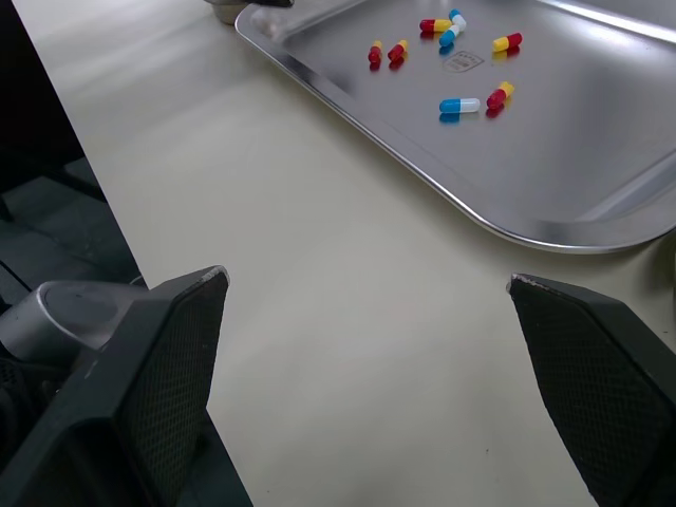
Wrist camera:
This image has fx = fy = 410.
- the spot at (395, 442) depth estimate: 5 inches
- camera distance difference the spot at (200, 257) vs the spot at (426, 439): 3 inches
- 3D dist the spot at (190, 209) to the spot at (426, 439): 7 inches
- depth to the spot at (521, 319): 4 inches
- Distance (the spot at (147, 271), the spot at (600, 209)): 8 inches
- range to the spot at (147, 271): 8 inches
